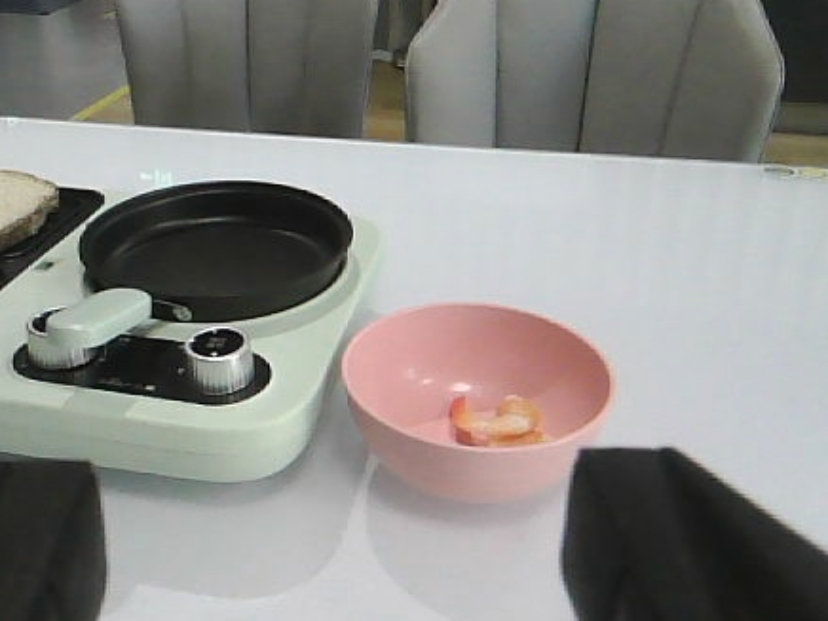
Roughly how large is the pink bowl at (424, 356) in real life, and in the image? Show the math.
Actual size ≈ 12.3 cm
Opposite edges: (350, 402), (610, 402)
Size in pixels = 610 − 350 = 260 px
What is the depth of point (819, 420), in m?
0.520
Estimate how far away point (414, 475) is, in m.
0.433
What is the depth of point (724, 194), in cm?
80.7
